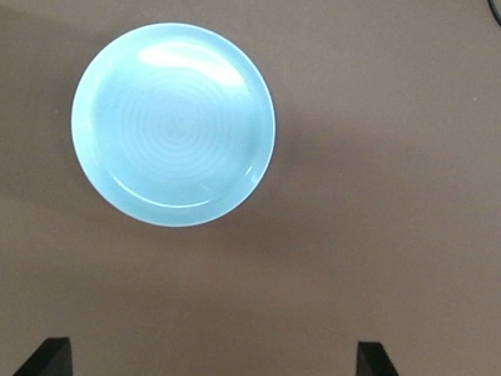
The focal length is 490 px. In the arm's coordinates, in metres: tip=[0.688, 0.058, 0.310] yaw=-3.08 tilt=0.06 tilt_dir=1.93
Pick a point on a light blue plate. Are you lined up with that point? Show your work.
Light blue plate: pixel (174, 119)
Spot straight below the gripper: (231, 185)
Gap right in the picture ≈ -0.051 m
Gap up in the picture ≈ 0.063 m
Picture right, in the arm's axes = (cos(yaw), sin(yaw)) = (cos(-3.08), sin(-3.08)) = (-0.998, -0.062)
Picture up, in the arm's axes = (-sin(yaw), cos(yaw)) = (0.062, -0.998)
Move = gap right × picture right + gap up × picture up = -0.051 × (-0.998, -0.062) + 0.063 × (0.062, -0.998) = (0.055, -0.060) m
Goal = tip + move = (0.688, 0.058) + (0.055, -0.060) = (0.743, -0.002) m
Distance to move = √(0.055² + (-0.060)²) = 0.081 m
Lined up (within 0.02 m)? 0.081 ≥ 0.02, so no
